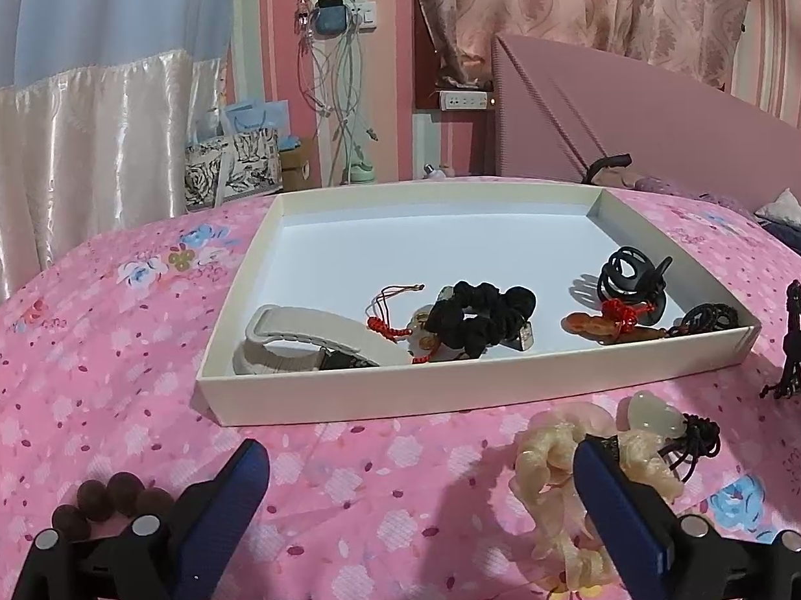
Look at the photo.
[request] Suppose both were swapped for identical balls at the same spots. Which ball would appear tinier, the black scrunchie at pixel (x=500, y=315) or the white power strip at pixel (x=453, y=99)?
[reply] The white power strip
[request] Assuming the black scrunchie and the white power strip were identical in real size, which would cover more pixels, the black scrunchie or the white power strip?
[reply] The black scrunchie
